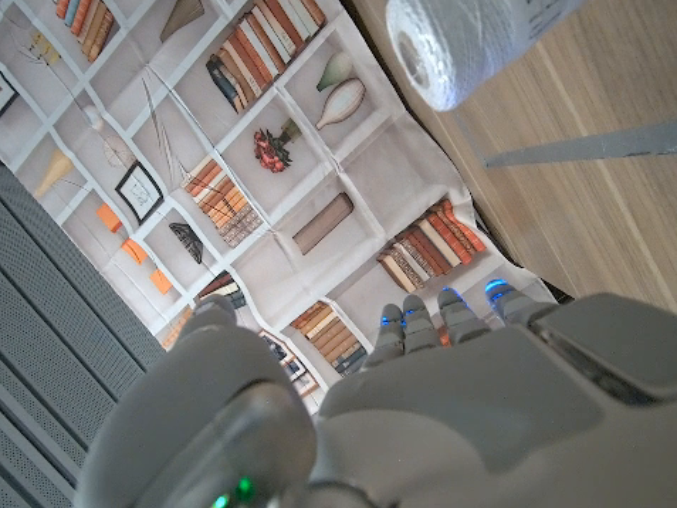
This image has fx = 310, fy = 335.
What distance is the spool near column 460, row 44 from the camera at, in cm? 12.0 cm.
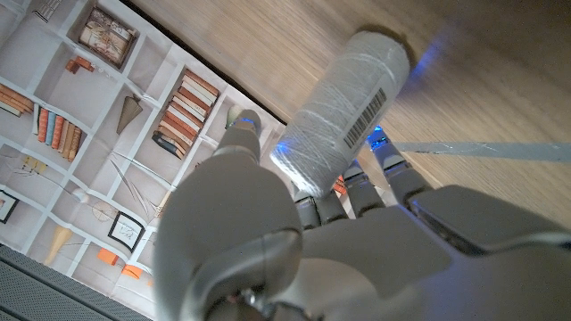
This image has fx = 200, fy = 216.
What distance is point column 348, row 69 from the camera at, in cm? 12.3 cm.
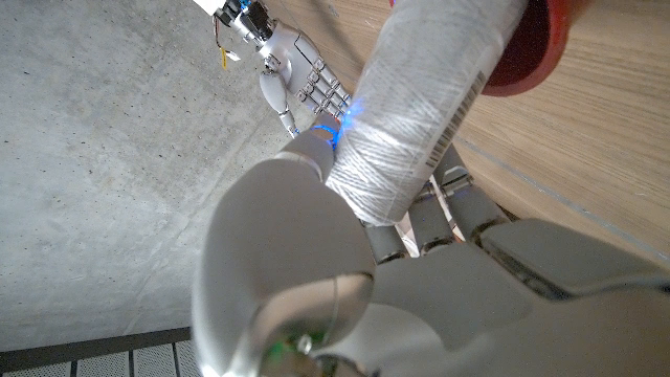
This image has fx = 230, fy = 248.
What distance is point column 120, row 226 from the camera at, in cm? 87.3 cm.
